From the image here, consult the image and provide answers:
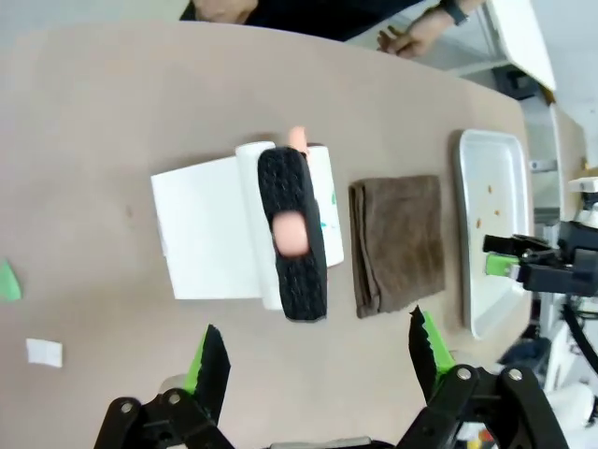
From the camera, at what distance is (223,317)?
29.4 cm

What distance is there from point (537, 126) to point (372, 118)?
3.961 metres

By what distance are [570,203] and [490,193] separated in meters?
1.616

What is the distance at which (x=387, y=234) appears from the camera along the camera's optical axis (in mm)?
399

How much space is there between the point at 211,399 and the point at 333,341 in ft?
0.897

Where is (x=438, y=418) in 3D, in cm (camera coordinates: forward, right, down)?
(7.5, 3.5, 4.6)

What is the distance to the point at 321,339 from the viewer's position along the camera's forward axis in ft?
1.187

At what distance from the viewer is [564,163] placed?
1.558m

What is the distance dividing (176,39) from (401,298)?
385 millimetres

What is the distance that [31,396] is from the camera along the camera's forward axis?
0.191 m

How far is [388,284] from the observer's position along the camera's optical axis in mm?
396

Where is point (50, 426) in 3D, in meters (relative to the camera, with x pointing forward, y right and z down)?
(0.199, -0.219, 0.158)

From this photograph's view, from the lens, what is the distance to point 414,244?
1.415 ft

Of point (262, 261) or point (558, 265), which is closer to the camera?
point (262, 261)

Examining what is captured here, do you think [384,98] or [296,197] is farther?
[384,98]

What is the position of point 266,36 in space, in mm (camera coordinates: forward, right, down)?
(302, -40, -212)

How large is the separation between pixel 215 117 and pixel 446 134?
378mm

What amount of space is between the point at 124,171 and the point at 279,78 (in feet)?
0.586

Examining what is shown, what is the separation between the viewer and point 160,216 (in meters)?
0.254

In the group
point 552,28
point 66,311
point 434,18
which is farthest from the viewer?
point 552,28

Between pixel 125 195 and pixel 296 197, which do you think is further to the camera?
pixel 125 195

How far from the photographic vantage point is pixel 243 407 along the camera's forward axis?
1.016ft

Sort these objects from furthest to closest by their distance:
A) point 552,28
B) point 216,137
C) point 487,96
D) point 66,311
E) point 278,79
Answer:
point 552,28, point 487,96, point 278,79, point 216,137, point 66,311
